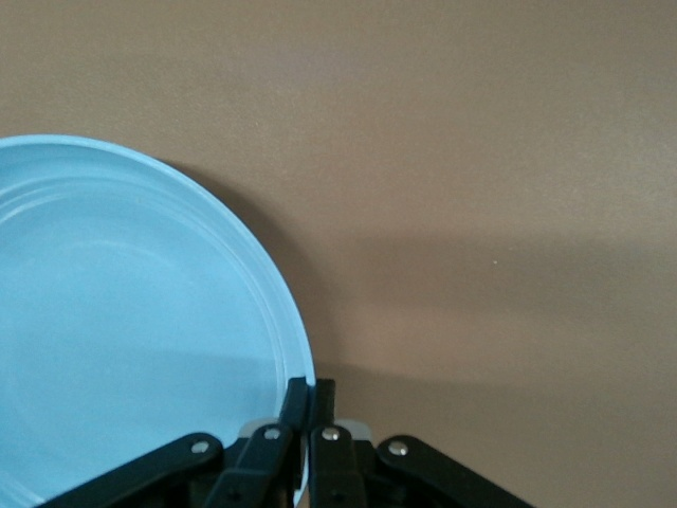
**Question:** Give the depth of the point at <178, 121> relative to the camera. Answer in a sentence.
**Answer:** The point at <178, 121> sits about 171 mm away.

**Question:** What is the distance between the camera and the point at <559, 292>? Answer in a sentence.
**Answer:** I'd estimate 174 mm.

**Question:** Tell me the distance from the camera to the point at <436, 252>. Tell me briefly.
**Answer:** Maybe 174 mm.

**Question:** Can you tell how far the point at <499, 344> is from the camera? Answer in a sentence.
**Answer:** It's roughly 178 mm from the lens.

